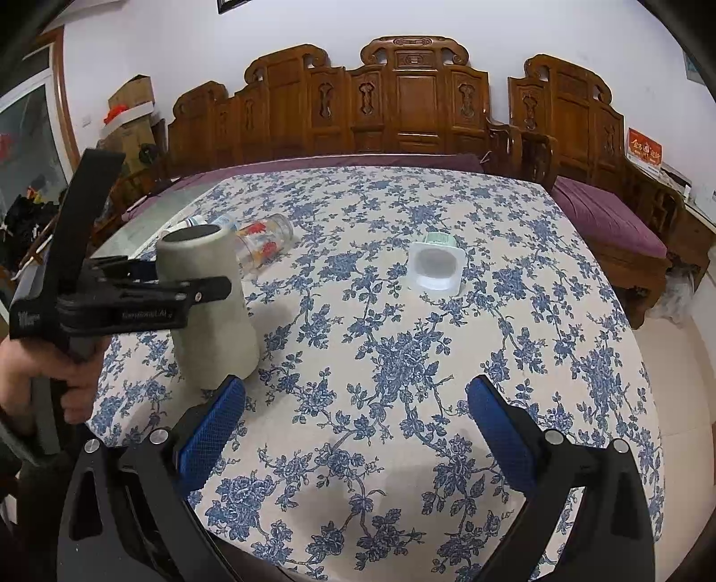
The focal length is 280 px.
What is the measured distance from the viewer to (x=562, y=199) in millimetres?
692

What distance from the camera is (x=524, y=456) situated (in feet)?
0.21

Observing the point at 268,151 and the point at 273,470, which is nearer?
the point at 273,470

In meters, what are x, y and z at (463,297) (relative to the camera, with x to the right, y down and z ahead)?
(0.128, -0.005, 0.312)

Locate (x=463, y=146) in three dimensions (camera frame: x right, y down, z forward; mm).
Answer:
(511, -742, 1095)

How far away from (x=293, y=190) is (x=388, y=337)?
49.4cm

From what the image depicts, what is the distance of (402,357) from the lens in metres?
0.26

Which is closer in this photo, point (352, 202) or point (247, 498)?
point (247, 498)

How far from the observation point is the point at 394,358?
264mm

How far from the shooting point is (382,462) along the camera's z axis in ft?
0.63

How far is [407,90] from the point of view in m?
1.02

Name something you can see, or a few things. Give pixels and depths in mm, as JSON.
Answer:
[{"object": "table", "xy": [448, 358], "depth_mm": 256}]

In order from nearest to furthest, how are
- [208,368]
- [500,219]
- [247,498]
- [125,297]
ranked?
[125,297] < [247,498] < [208,368] < [500,219]

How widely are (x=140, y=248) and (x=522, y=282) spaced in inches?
31.67

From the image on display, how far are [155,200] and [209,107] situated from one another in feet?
2.33

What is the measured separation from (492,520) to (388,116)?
145.8 centimetres

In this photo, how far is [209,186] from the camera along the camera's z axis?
2.651 ft

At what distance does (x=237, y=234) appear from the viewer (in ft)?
1.17
